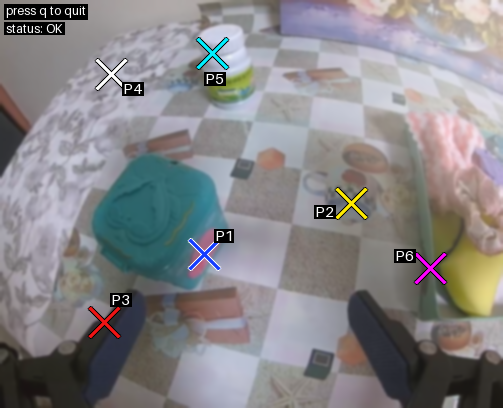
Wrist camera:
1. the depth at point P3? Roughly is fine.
Maybe 8 cm.
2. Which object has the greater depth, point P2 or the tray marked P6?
Point P2 is the more distant one.
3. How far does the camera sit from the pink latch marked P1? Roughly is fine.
It's 21 cm away.
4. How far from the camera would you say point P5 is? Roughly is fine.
It's 25 cm away.
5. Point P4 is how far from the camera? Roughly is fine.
About 43 cm.
